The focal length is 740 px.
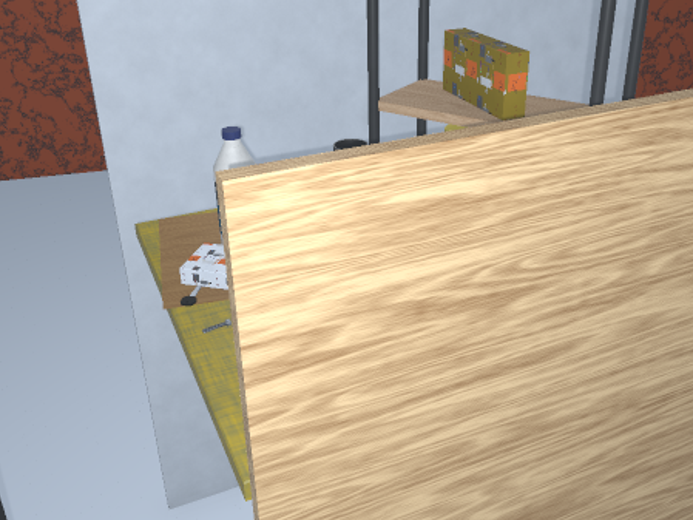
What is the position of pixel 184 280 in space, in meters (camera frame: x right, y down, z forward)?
(-0.245, 0.030, 1.131)

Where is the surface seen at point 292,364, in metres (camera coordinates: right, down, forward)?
(-0.044, 0.085, 0.612)

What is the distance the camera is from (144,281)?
5.499 feet

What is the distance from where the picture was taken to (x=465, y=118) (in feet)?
3.49

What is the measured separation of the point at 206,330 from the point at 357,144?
1.746 feet

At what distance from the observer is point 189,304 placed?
3.542 feet

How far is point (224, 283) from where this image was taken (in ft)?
3.65

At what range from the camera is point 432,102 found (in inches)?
44.44

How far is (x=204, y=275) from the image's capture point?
111.7 centimetres

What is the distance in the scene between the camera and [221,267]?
3.675 ft

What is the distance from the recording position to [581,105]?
43.20 inches

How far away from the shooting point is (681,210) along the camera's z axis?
0.72 m

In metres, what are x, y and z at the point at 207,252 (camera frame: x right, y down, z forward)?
(-0.217, -0.012, 1.165)
